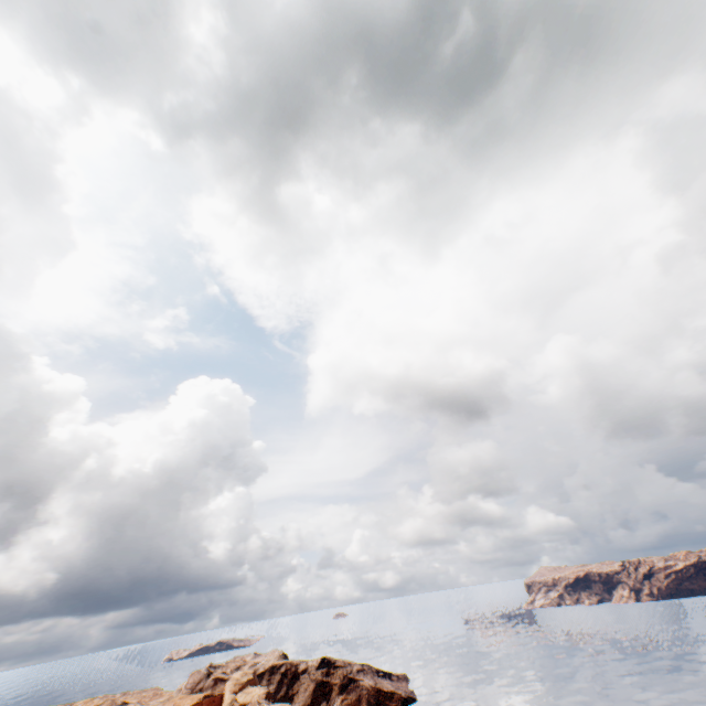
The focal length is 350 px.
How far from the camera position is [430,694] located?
79.6 meters

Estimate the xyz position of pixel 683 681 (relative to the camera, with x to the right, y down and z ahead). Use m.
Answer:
(61.65, 61.24, 65.88)

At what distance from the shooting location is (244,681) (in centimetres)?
7556

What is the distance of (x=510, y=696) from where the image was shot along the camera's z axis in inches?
2808

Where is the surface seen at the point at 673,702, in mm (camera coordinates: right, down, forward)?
(53135, 57891, 58531)

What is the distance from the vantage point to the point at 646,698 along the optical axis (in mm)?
61156

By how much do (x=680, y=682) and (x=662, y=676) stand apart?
4377mm

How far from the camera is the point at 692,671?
69.7 metres

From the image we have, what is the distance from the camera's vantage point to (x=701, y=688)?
61.7 meters

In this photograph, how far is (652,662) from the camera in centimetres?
7788

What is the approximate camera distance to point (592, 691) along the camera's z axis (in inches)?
2667

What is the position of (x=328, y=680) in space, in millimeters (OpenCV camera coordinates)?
(-5621, 74067, 79938)

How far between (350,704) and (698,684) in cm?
6590

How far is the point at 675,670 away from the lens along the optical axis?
235 feet
